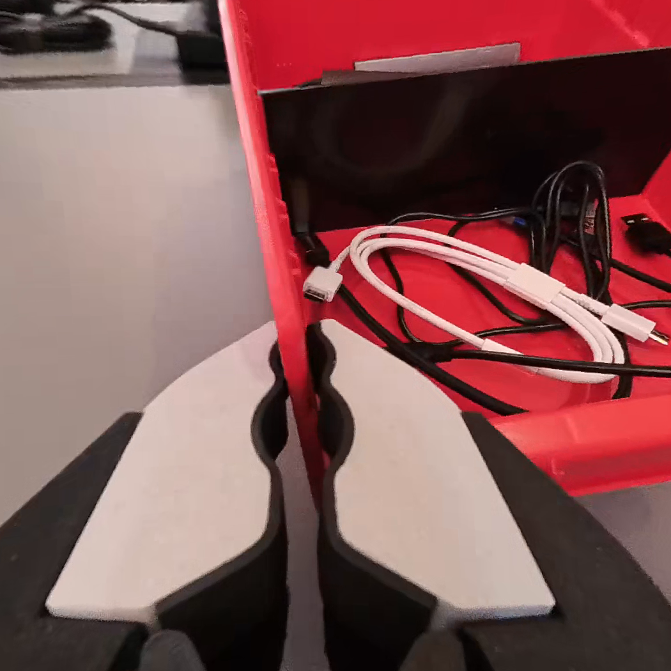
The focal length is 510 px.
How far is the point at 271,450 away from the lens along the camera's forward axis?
99mm

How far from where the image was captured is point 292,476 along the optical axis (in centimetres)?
21.5

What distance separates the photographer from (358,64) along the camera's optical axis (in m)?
0.320

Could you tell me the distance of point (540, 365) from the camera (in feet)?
0.590

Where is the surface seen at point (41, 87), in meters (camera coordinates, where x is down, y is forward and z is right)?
(-0.199, 0.419, -0.240)

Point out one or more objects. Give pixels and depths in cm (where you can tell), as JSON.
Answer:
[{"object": "black divider", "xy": [493, 126], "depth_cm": 22.8}, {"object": "coiled white cable", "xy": [493, 278]}]

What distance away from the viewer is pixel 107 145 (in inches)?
14.63

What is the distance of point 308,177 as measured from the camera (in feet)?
0.755

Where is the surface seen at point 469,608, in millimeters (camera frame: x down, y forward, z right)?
(34, 62, 16)

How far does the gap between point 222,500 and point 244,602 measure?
15 mm

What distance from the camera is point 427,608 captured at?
62 mm

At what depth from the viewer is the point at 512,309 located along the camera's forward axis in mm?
232
